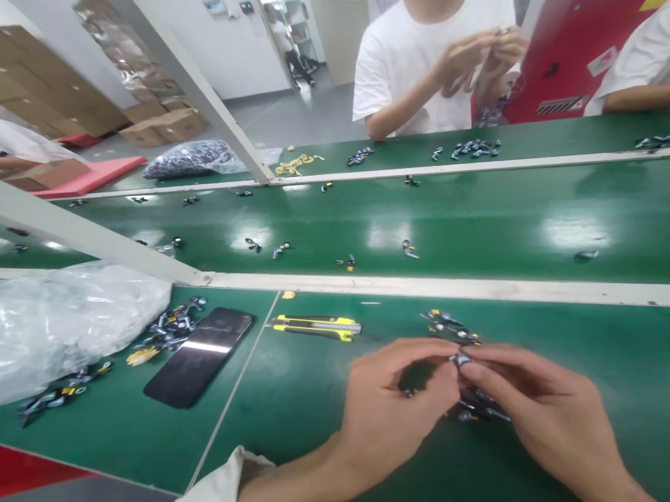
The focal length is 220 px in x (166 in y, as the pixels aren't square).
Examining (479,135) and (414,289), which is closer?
(414,289)

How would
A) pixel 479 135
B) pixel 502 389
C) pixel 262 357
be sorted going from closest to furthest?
pixel 502 389 < pixel 262 357 < pixel 479 135

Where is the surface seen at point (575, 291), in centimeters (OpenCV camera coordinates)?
(34.5, 7.8, 26.4)

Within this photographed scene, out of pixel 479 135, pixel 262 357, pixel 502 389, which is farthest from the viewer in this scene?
pixel 479 135

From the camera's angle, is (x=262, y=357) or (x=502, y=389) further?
(x=262, y=357)

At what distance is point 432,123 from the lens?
0.742m

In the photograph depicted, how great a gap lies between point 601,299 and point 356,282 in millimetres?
355

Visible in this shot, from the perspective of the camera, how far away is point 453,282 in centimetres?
32.5

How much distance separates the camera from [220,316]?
396 mm

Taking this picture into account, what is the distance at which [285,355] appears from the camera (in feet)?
1.058

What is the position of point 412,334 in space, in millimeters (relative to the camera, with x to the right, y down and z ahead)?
(109, 156, 288)

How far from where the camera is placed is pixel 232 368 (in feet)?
1.091

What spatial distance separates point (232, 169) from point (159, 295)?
63.7 cm

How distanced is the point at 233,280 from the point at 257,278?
4.9 cm

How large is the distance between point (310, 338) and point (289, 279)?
0.150 meters

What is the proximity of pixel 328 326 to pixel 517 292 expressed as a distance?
0.289m

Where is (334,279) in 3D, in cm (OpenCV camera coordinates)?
(0.2, 6.9, 39.4)

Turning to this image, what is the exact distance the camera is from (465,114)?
73.7 cm

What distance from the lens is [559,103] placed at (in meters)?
1.618

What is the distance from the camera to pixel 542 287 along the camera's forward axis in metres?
0.281

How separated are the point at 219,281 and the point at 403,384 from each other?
409 mm

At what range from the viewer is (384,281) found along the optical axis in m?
0.363
